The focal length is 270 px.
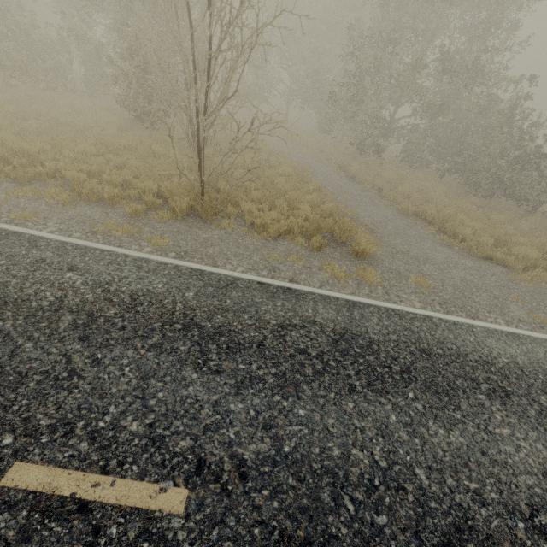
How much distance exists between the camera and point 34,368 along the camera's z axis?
120 inches

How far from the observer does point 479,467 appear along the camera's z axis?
313cm

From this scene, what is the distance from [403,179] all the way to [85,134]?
16.4m

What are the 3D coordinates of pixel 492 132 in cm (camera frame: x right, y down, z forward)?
(1205, -778, 1504)

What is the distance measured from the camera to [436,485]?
2.88 metres

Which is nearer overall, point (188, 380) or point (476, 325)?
point (188, 380)

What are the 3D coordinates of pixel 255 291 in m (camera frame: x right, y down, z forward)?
(-0.33, 0.33, 5.07)

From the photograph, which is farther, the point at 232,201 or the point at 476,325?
the point at 232,201

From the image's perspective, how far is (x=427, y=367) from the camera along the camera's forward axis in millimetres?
4281

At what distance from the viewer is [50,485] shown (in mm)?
2283

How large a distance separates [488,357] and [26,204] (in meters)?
10.0

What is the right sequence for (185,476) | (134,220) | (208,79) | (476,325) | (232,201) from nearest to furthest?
(185,476) < (476,325) < (208,79) < (134,220) < (232,201)

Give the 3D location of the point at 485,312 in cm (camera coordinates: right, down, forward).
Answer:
(497, 91, 639)

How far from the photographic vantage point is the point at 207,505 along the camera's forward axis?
2379mm

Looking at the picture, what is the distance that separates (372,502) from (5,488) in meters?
3.19

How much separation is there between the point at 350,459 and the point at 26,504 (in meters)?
2.89

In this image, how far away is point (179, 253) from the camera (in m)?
5.85

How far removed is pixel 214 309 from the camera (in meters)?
4.41

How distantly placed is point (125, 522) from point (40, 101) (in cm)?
1941

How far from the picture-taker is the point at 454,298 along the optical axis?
664 cm

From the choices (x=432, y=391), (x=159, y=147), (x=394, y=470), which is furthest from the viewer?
(x=159, y=147)

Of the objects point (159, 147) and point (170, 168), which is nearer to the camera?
point (170, 168)
